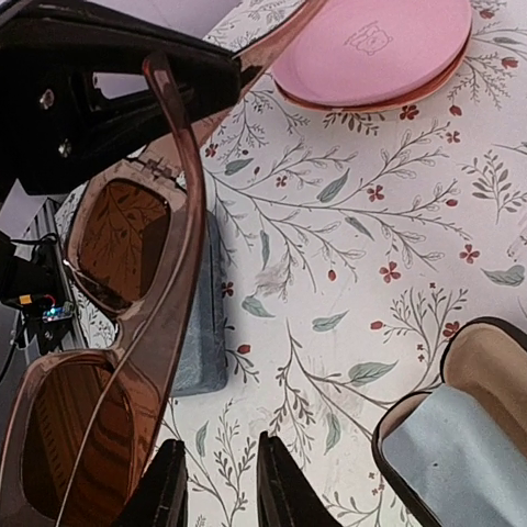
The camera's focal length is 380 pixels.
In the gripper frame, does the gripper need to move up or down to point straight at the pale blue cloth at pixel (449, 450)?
down

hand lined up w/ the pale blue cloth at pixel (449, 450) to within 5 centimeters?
no

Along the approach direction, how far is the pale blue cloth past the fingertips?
2.9 centimeters

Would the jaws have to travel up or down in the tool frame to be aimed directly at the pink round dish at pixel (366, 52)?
up

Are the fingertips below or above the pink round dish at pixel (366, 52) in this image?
below

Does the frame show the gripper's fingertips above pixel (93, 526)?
yes

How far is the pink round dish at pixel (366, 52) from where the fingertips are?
33.5 centimeters

